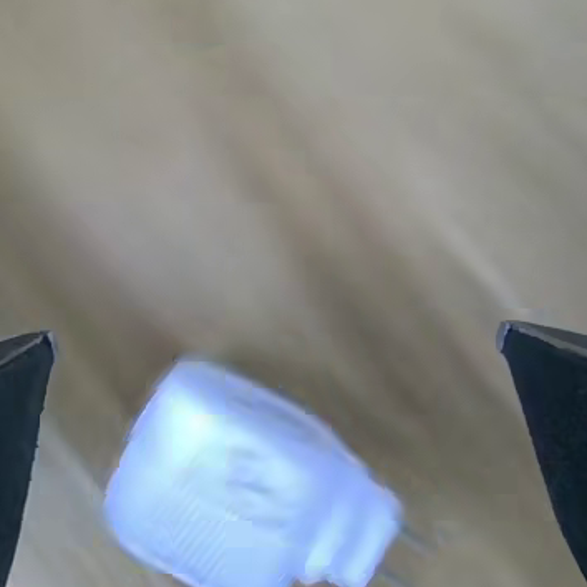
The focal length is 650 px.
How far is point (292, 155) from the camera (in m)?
0.190
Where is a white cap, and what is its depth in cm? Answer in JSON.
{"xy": [237, 496], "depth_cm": 14.2}
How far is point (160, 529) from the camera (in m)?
0.139
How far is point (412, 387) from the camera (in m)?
0.184
